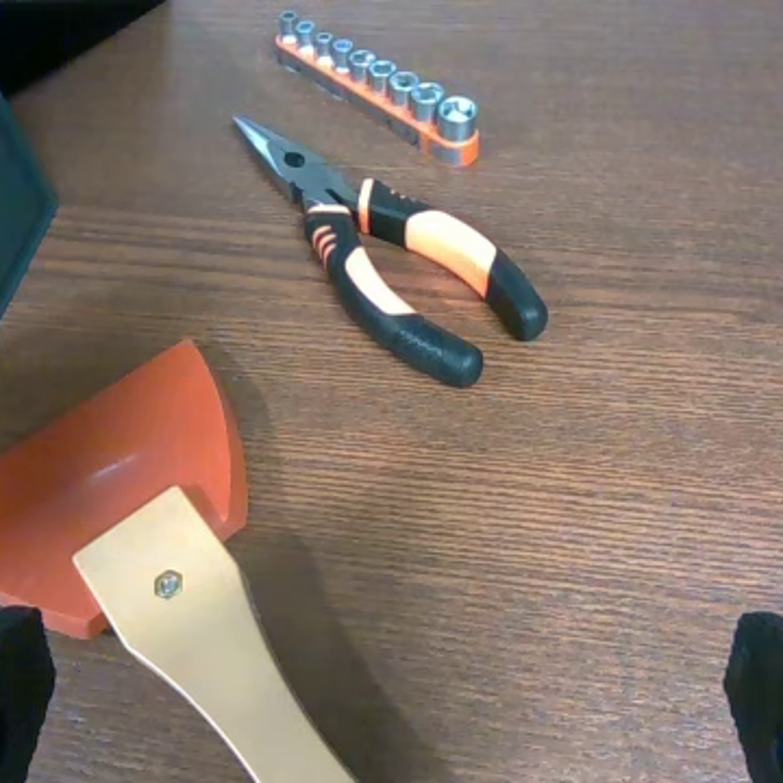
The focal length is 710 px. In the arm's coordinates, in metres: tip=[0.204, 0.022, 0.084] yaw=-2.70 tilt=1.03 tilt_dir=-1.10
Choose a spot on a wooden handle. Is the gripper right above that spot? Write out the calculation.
Wooden handle: pixel (135, 547)
Where the gripper would land: (402, 748)
Gap right in the image ≈ -0.071 m
Gap up in the image ≈ 0.046 m
Image right, in the arm's axes = (cos(yaw), sin(yaw)) = (cos(-2.70), sin(-2.70)) = (-0.904, -0.427)
Image up, in the arm's axes = (-sin(yaw), cos(yaw)) = (0.427, -0.904)
Move = gap right · image right + gap up · image up = -0.071 · (-0.904, -0.427) + 0.046 · (0.427, -0.904) = (0.084, -0.011) m
Target = tip + move = (0.204, 0.022) + (0.084, -0.011) = (0.288, 0.011) m
Distance to move = √(0.084² + (-0.011)²) = 0.085 m
Lined up (within 0.02 m)? 0.085 ≥ 0.02, so no
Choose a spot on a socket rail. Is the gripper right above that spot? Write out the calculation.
Socket rail: pixel (377, 85)
Where the gripper would land: (402, 748)
Gap right in the image ≈ -0.010 m
Gap up in the image ≈ 0.253 m
Image right, in the arm's axes = (cos(yaw), sin(yaw)) = (cos(-2.70), sin(-2.70)) = (-0.904, -0.427)
Image up, in the arm's axes = (-sin(yaw), cos(yaw)) = (0.427, -0.904)
Move = gap right · image right + gap up · image up = -0.010 · (-0.904, -0.427) + 0.253 · (0.427, -0.904) = (0.117, -0.224) m
Target = tip + move = (0.204, 0.022) + (0.117, -0.224) = (0.321, -0.202) m
Distance to move = √(0.117² + (-0.224)²) = 0.253 m
Lined up (within 0.02 m)? 0.253 ≥ 0.02, so no
